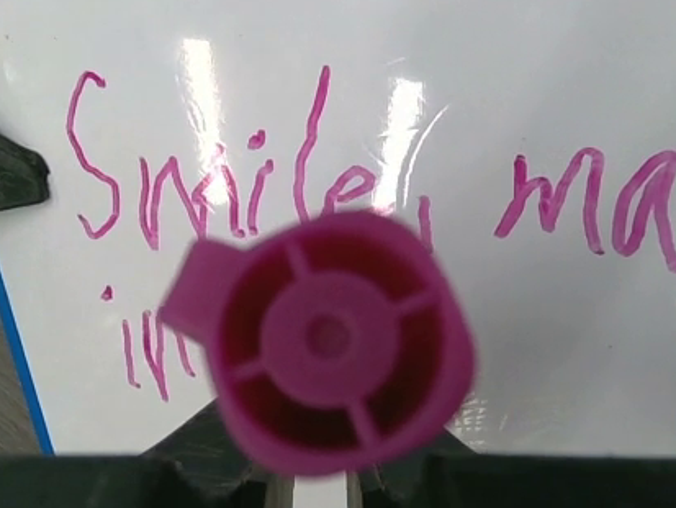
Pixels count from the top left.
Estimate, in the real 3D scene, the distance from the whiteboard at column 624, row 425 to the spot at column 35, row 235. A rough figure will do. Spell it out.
one hundred eighty-six millimetres
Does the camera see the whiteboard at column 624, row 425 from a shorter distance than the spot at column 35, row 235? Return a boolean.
true
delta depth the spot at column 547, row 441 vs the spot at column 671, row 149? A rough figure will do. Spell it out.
thirty-two millimetres
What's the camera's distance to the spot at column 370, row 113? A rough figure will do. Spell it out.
one hundred fifty-seven millimetres
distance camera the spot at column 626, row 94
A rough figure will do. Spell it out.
one hundred thirty-five millimetres
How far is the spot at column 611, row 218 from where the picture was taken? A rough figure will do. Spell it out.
one hundred forty-five millimetres
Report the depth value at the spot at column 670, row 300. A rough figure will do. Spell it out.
one hundred forty-five millimetres
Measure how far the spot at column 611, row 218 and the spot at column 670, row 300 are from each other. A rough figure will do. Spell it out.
twenty-three millimetres
